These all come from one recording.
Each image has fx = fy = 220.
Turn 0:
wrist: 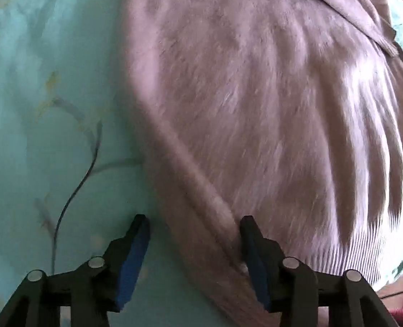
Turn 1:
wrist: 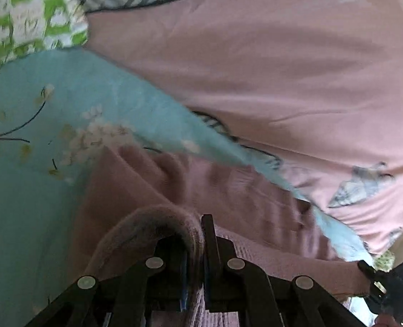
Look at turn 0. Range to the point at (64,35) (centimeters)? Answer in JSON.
{"result_cm": 12.1}
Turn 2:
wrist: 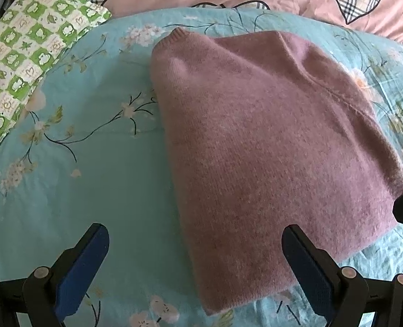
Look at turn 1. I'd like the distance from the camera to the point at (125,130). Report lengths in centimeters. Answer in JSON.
{"result_cm": 21.1}
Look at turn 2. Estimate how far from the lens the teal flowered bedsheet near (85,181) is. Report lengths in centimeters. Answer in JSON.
{"result_cm": 21.8}
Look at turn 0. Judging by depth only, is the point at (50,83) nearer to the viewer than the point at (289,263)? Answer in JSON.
{"result": false}
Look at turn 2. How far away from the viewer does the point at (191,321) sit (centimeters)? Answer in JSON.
{"result_cm": 14.7}
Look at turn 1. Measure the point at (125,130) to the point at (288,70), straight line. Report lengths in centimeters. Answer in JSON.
{"result_cm": 19.9}
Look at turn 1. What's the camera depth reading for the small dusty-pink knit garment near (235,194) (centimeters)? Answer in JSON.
{"result_cm": 25.6}
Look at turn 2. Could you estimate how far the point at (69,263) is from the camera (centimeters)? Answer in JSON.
{"result_cm": 6.7}
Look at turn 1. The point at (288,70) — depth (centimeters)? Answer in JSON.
{"result_cm": 23.3}
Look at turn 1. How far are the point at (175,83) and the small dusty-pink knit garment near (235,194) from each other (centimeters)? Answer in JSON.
{"result_cm": 16.1}
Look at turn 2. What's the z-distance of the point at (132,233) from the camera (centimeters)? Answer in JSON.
{"result_cm": 18.9}
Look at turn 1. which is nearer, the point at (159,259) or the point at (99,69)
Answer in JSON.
{"result": "point at (159,259)"}
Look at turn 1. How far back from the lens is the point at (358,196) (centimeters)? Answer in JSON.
{"result_cm": 46.7}
